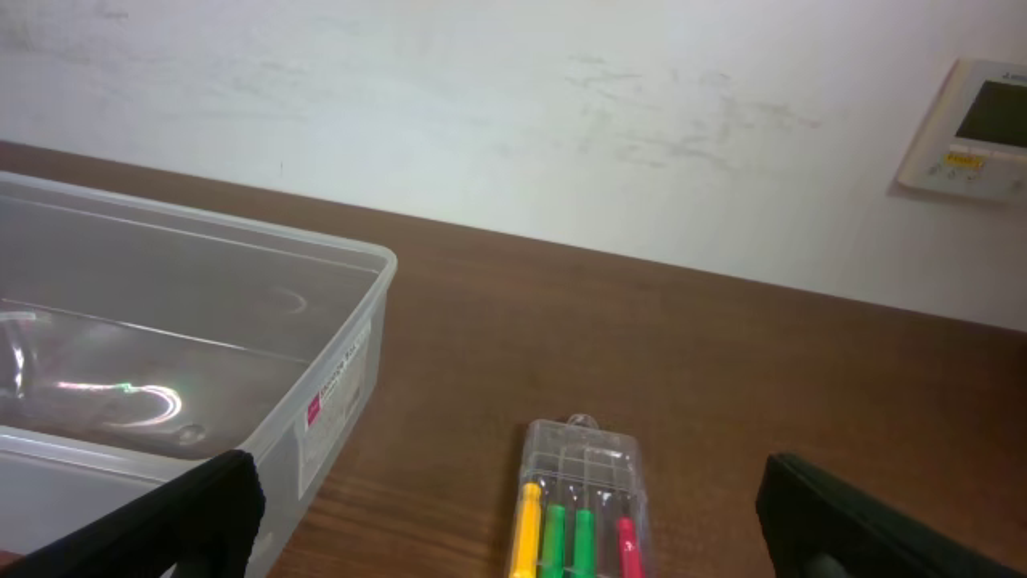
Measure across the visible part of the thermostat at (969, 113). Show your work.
True size ≈ 12.5 cm
Edge pixels: (962, 193), (975, 62)
Size in pixels = √((975 - 962)² + (193 - 62)²) = 132 px
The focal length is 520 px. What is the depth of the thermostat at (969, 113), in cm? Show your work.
Depth = focal length × true size / size in pixels = 520 × 12.5 / 132 = 49.2 cm
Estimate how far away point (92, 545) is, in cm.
6.1
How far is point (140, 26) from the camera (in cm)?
57.3
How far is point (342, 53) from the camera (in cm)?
56.2
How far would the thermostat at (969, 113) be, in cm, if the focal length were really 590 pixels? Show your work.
Depth = focal length × true size / size in pixels = 590 × 12.5 / 132 = 55.9 cm
